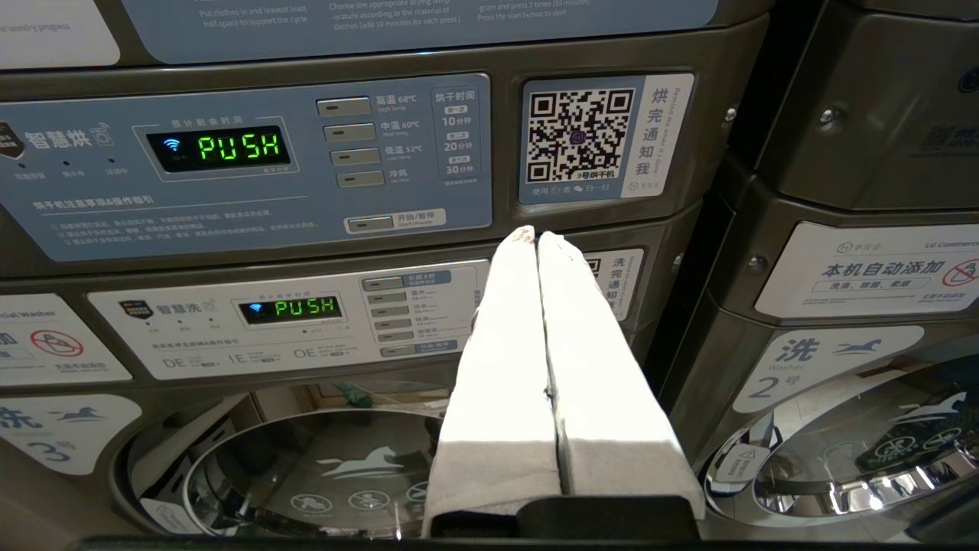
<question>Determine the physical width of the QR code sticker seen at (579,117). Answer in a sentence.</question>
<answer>The QR code sticker seen at (579,117) is approximately 6.4 centimeters in width.</answer>
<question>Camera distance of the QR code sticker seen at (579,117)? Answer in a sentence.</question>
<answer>The QR code sticker seen at (579,117) sits 30.4 centimeters from the camera.</answer>
